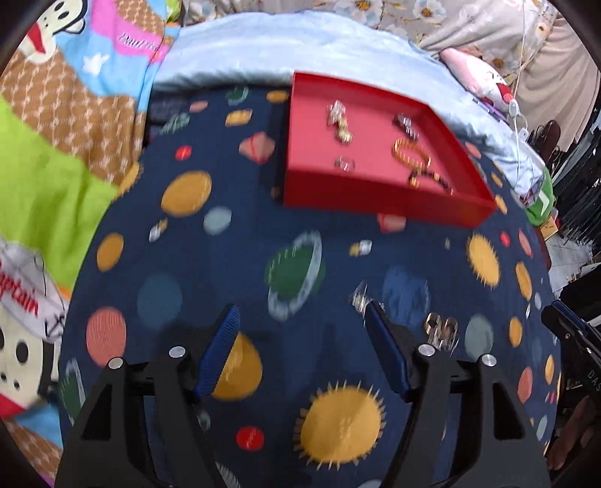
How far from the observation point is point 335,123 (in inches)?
11.28

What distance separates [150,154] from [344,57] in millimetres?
464

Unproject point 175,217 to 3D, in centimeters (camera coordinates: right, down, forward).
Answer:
(-11.2, -2.4, 18.4)

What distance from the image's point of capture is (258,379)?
0.134 meters

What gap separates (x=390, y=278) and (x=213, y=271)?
0.144 metres

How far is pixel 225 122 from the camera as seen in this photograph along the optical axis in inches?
10.41

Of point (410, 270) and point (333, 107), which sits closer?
point (410, 270)

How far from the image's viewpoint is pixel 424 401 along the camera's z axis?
0.049 meters

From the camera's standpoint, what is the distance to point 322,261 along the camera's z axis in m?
0.183

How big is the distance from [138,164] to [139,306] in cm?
17.3

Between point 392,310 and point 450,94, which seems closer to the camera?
point 392,310

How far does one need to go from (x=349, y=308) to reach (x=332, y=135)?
0.215 meters

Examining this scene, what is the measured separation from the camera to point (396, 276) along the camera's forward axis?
0.613ft

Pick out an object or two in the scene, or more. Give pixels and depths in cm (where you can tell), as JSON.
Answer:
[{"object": "dark bead bracelet", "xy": [433, 176]}, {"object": "silver watch", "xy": [406, 126], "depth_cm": 30.4}, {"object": "small clear ring", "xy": [345, 163]}, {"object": "gold bangle", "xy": [409, 152]}, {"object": "red tray", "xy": [376, 199], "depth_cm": 19.2}]

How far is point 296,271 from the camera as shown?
0.176m

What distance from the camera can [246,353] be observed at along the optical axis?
5.56 inches

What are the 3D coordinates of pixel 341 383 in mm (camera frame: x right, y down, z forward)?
(29, 98, 140)

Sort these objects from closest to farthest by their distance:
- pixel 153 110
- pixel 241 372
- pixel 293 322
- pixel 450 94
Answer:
pixel 241 372, pixel 293 322, pixel 153 110, pixel 450 94
